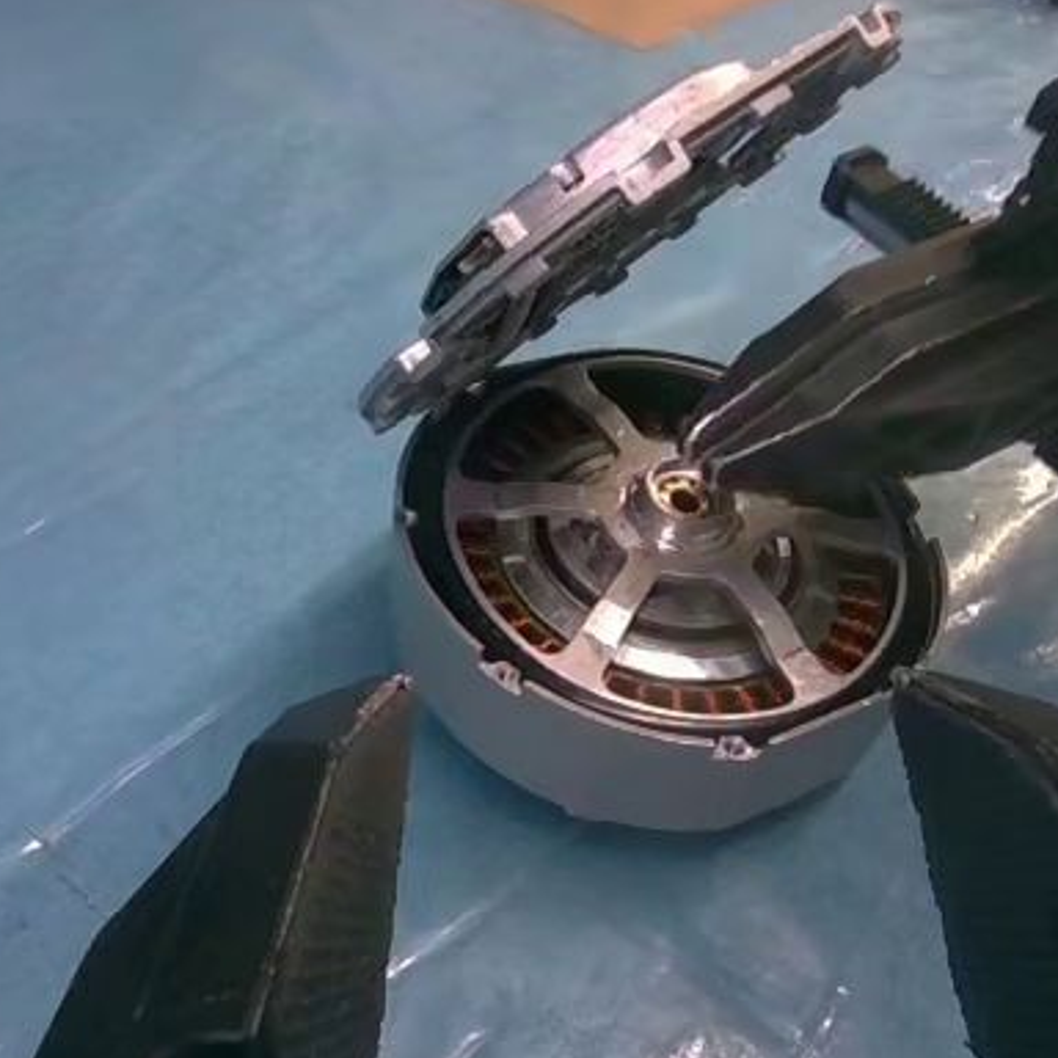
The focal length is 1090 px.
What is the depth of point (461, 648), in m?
0.161
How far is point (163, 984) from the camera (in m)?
0.063
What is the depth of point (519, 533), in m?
0.174
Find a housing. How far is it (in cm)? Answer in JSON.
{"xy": [585, 742], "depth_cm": 15.8}
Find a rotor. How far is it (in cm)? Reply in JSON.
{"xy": [665, 571], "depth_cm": 17.0}
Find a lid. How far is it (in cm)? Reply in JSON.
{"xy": [613, 188], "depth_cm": 13.2}
